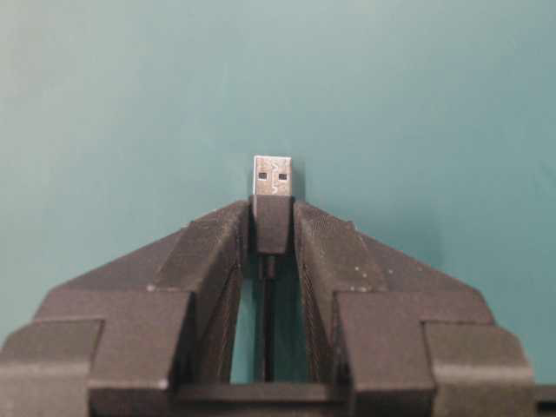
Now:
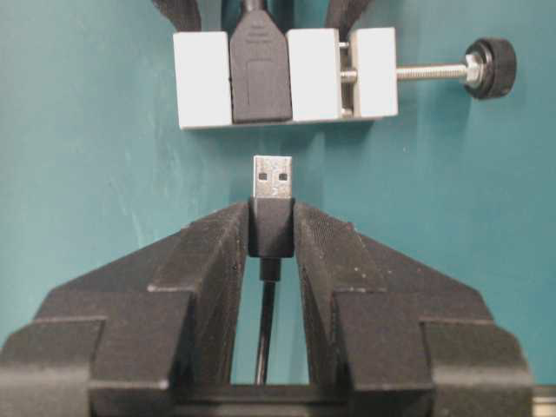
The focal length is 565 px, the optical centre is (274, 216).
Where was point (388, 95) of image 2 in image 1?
out of view
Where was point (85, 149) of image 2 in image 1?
out of view
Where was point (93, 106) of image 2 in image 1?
out of view
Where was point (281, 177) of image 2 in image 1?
moved
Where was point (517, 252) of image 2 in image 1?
out of view
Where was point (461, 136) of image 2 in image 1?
out of view
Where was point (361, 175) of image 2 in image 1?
out of view
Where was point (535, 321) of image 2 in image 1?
out of view
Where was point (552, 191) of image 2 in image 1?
out of view
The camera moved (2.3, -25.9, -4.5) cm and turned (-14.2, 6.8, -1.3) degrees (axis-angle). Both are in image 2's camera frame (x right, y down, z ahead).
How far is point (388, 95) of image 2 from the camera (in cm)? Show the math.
In image 1: out of view, so can't triangulate
Depth ≈ 15.1 cm
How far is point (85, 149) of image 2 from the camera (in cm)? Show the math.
In image 1: out of view, so can't triangulate
Depth ≈ 15.6 cm
